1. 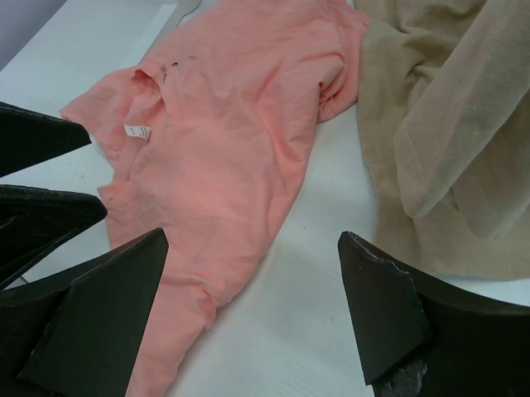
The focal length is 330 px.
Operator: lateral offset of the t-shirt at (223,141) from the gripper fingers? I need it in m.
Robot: Left 0.041 m
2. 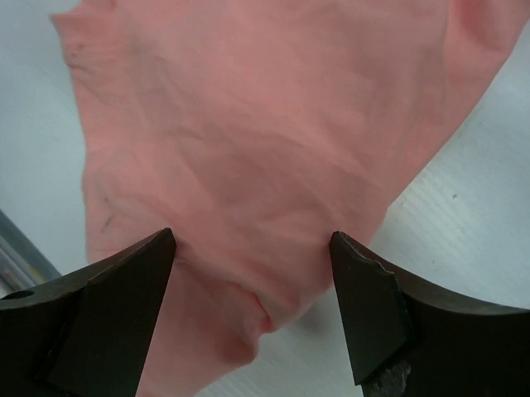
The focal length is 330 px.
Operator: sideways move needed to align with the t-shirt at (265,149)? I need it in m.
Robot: Right 0.006 m
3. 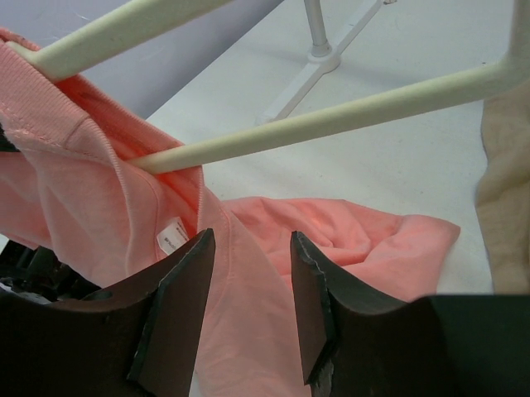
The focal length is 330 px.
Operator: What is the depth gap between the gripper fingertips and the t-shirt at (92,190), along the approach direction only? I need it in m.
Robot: 0.025 m
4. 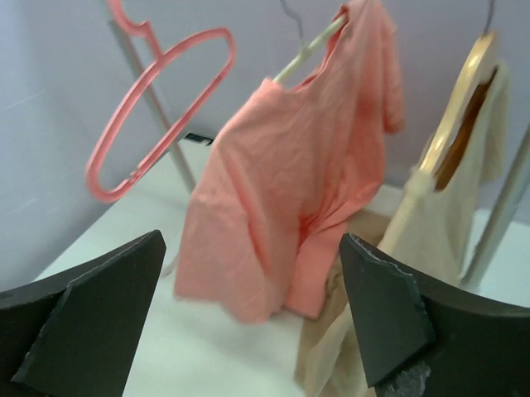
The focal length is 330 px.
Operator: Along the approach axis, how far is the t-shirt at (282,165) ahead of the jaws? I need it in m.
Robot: 0.233 m
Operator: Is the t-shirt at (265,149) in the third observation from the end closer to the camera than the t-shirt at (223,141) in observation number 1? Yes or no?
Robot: Yes
